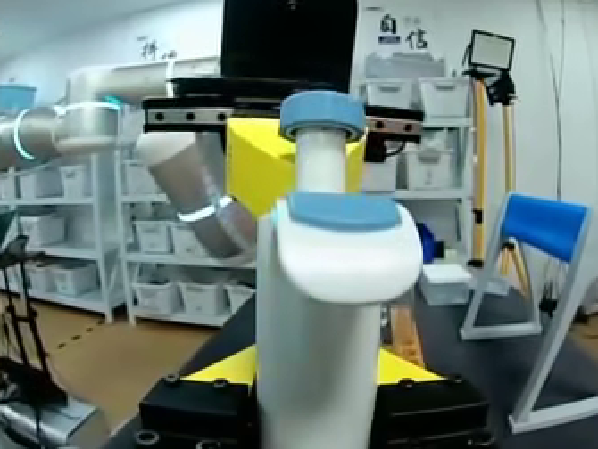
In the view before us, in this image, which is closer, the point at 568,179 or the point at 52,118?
the point at 52,118

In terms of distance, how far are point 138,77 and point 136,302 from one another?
238.0cm

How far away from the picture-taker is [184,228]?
7.785 ft

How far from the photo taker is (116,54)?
2.90 m

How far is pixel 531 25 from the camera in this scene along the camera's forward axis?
2.22 m

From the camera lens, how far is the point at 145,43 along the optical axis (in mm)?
2842

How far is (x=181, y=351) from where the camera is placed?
2.19 m

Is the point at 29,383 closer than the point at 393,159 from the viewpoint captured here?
Yes

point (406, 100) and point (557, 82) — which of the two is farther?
point (557, 82)

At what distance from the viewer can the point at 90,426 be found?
96.3 centimetres

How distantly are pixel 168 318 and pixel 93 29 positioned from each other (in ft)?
9.22

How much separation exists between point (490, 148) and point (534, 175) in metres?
0.43

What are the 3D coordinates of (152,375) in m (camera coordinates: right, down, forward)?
(-0.825, 0.848, 1.885)

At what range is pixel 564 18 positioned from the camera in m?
2.15

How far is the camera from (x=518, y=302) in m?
0.76

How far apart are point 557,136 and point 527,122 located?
28.5cm

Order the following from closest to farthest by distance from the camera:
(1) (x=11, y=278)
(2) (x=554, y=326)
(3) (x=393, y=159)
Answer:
(2) (x=554, y=326)
(3) (x=393, y=159)
(1) (x=11, y=278)

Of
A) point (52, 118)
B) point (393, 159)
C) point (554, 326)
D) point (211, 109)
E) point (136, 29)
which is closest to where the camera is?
point (211, 109)

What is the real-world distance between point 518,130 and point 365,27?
137.7 cm

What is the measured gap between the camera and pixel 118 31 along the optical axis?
2.88m

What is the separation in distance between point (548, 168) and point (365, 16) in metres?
1.80

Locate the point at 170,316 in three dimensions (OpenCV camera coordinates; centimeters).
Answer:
(-90.3, 64.6, 248.6)

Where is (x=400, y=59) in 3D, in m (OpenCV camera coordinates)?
(0.727, -1.190, 2.466)
